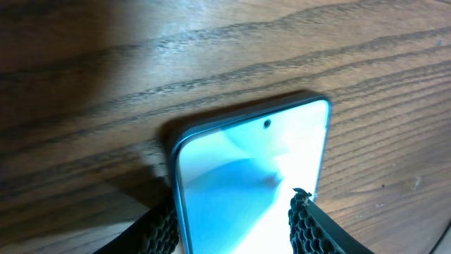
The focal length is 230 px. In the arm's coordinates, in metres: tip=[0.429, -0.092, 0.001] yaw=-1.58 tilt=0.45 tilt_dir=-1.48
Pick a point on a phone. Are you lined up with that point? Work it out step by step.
Phone: pixel (246, 154)
Going straight down, the gripper lands at: (221, 204)
Offset right in the image ≈ 0.012 m
Offset up in the image ≈ 0.022 m
Image right, in the arm's axes = (cos(yaw), sin(yaw)) = (cos(-1.58), sin(-1.58)) = (-0.009, -1.000)
Image up, in the arm's axes = (-sin(yaw), cos(yaw)) = (1.000, -0.009)
Move = offset right × image right + offset up × image up = 0.012 × (-0.009, -1.000) + 0.022 × (1.000, -0.009) = (0.022, -0.012) m
Goal = tip + move = (0.429, -0.092) + (0.022, -0.012) = (0.451, -0.104) m
Distance to move = √(0.022² + (-0.012)²) = 0.025 m
Lined up (within 0.02 m)? 0.025 ≥ 0.02, so no
